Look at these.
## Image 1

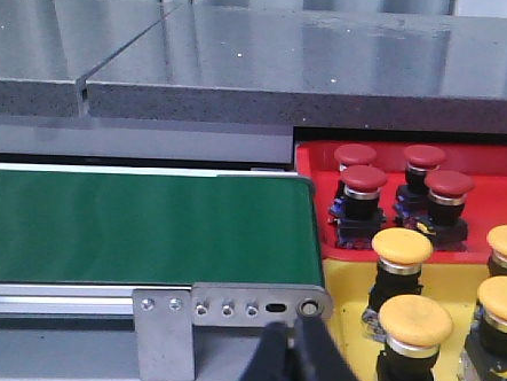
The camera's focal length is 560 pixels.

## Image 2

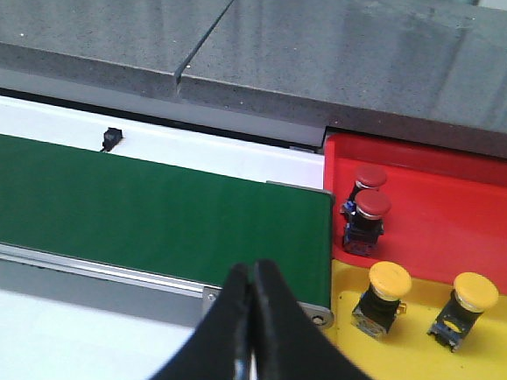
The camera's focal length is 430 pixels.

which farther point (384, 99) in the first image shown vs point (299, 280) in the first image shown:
Point (384, 99) in the first image shown.
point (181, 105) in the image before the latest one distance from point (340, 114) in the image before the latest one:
17.0 cm.
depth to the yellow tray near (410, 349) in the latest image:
42.1 cm.
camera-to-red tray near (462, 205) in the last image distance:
59.4 cm.
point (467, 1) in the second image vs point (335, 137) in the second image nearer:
Point (335, 137) in the second image.
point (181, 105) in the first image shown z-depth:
60.8 cm.
